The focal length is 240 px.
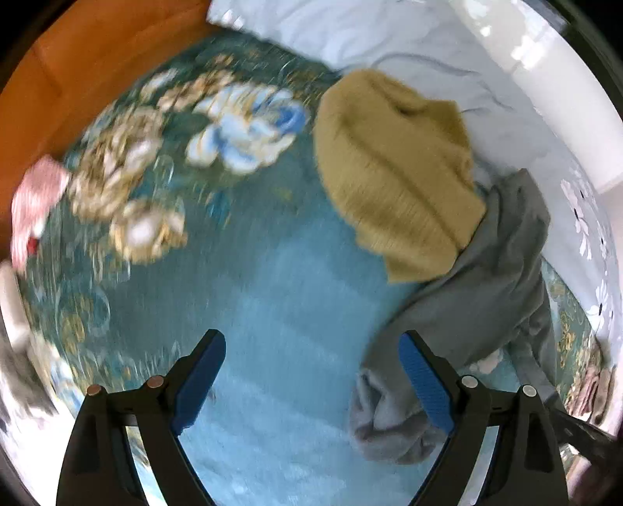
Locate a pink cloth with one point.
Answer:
(37, 206)

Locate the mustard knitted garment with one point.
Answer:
(393, 171)

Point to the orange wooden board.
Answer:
[78,66]

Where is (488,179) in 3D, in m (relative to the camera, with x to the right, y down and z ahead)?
(0.301, -0.151, 0.304)

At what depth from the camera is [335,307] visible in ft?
0.893

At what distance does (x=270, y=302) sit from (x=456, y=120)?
0.393 meters

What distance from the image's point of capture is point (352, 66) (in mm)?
321

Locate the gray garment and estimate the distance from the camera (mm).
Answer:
[487,280], 295 mm

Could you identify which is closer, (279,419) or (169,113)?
(279,419)

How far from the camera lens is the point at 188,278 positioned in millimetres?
258

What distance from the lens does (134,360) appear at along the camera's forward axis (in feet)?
0.730

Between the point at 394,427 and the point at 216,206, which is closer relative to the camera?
the point at 394,427

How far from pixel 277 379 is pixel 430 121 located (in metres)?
0.411

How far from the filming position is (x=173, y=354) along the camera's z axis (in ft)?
0.770

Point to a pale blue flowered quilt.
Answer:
(428, 47)

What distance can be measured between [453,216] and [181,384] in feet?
0.930

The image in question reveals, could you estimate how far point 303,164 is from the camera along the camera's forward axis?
310 millimetres

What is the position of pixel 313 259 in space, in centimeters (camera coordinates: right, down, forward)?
(0.1, -1.1, 28.2)

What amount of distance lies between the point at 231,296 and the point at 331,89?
0.887ft

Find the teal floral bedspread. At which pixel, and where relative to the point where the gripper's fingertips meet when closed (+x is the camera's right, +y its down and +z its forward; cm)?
[241,288], offset (-7.9, -1.1, 13.4)

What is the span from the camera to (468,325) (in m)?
0.282

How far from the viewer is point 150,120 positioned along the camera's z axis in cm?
28.2

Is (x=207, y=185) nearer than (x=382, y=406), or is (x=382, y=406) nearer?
(x=382, y=406)
